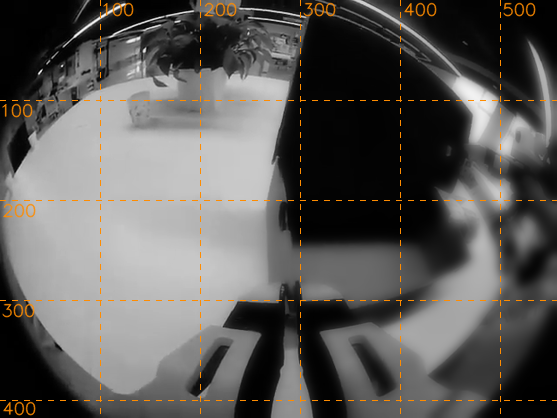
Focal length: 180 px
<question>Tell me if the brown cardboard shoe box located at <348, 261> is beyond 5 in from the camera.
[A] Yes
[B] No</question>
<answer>[A] Yes</answer>
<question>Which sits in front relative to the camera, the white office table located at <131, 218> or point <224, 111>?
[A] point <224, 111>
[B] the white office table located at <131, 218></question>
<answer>[B] the white office table located at <131, 218></answer>
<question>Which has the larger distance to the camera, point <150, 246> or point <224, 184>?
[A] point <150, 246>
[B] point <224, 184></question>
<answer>[B] point <224, 184></answer>
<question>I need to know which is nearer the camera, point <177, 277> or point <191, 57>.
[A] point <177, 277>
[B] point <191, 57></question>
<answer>[A] point <177, 277></answer>
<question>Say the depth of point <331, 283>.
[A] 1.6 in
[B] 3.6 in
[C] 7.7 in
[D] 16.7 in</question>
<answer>[C] 7.7 in</answer>
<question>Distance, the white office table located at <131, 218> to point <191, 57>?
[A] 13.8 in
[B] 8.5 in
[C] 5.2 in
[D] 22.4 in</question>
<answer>[A] 13.8 in</answer>
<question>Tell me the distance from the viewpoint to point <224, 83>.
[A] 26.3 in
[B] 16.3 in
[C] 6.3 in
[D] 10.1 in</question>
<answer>[B] 16.3 in</answer>
